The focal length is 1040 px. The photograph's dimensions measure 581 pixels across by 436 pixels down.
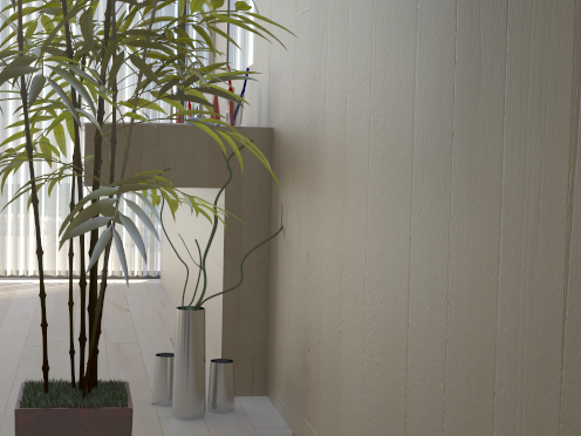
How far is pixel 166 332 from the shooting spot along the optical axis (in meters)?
3.97

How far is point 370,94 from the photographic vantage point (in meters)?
1.96

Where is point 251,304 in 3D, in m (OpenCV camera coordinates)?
(-0.11, 0.25, 2.98)

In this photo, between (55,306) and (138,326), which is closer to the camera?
(138,326)

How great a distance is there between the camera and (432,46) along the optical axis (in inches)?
63.7

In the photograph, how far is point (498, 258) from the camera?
53.6 inches

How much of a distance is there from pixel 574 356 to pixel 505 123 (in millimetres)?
331

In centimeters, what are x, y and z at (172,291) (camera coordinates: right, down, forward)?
(-52, 33, 459)

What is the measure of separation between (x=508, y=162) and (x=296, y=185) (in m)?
1.31

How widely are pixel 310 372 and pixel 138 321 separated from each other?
187 centimetres

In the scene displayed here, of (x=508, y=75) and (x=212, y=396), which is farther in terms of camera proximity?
(x=212, y=396)

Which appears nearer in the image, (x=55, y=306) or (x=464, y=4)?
(x=464, y=4)

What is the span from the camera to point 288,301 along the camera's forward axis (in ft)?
8.87

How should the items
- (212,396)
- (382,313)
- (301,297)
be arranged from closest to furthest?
(382,313) < (301,297) < (212,396)

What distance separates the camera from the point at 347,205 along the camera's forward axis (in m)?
2.12

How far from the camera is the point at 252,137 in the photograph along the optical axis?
2.94 m

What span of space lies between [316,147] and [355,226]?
39 cm

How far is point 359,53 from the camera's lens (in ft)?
6.70

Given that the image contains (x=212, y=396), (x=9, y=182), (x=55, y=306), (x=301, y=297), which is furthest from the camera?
(x=9, y=182)

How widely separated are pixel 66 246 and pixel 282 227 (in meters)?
2.75

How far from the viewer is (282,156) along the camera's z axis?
280cm

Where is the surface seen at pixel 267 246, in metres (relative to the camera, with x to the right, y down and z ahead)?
(-0.07, 0.08, 2.98)

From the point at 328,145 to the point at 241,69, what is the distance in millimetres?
1329
